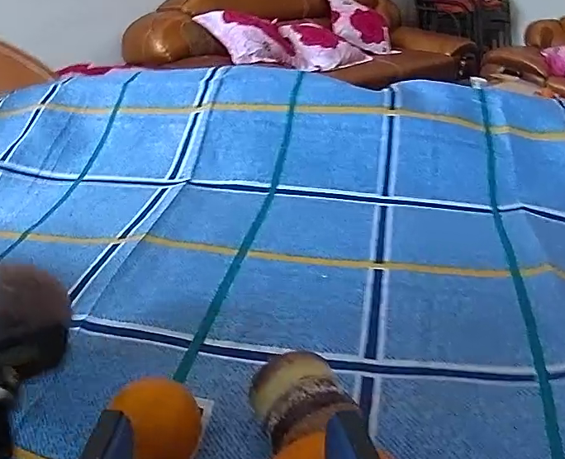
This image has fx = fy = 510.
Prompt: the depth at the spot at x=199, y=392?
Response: approx. 197 millimeters

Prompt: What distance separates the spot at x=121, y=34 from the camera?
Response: approx. 2446 millimeters

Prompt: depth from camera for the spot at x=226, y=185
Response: approx. 360 millimeters

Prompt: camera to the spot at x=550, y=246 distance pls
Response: approx. 287 millimeters

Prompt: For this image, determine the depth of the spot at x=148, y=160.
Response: approx. 388 millimeters

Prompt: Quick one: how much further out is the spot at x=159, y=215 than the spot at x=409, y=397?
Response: approx. 133 millimeters

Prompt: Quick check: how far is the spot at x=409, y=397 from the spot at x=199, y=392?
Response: approx. 86 millimeters

